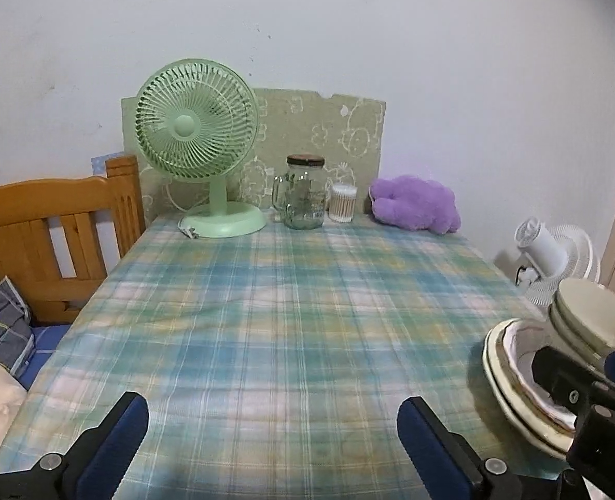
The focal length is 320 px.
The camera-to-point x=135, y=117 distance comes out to 45.4 cm.
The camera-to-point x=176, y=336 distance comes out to 31.5 cm.
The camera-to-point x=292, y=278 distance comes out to 45.1 cm.
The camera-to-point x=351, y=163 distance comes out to 72.7 cm.
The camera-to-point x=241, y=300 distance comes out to 39.0 cm.
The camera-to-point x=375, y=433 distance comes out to 23.0 cm.
